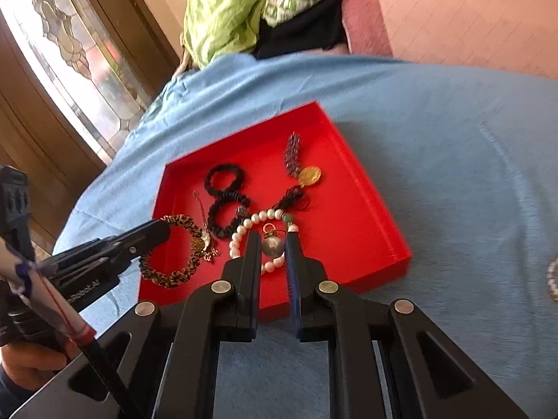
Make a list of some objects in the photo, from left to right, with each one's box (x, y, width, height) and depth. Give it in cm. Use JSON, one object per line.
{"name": "red box lid", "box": [139, 102, 272, 219], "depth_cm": 21.0}
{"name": "leopard print hair tie", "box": [140, 215, 65, 74], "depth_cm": 19.4}
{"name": "black bracelet", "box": [204, 163, 41, 35], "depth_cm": 30.7}
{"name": "black bracelet", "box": [207, 190, 43, 49], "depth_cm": 28.3}
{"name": "pearl bracelet", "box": [229, 208, 70, 66], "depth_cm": 24.4}
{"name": "black cord", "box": [273, 185, 37, 26], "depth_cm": 24.6}

